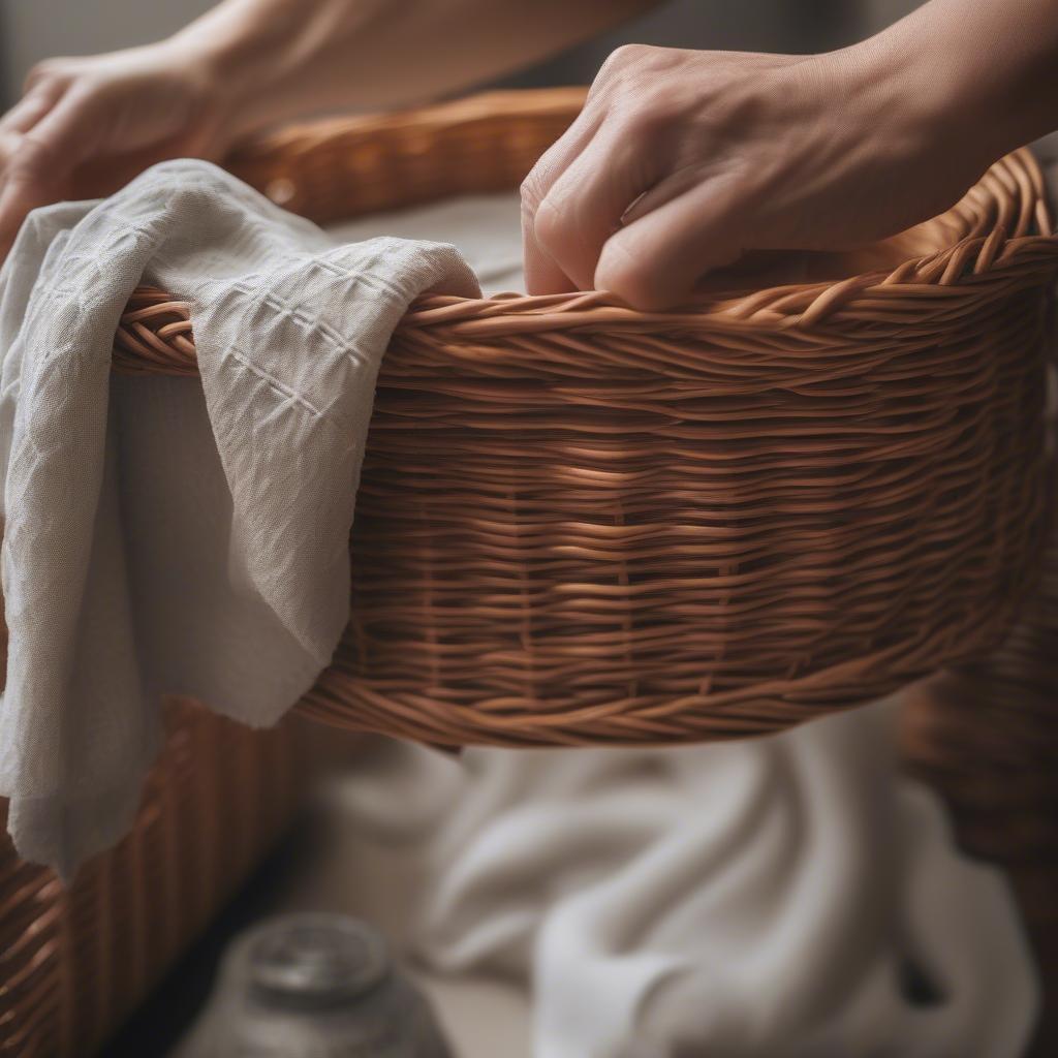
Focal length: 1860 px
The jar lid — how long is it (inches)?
Approx. 2.6 inches
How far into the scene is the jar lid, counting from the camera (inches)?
Approx. 34.2 inches
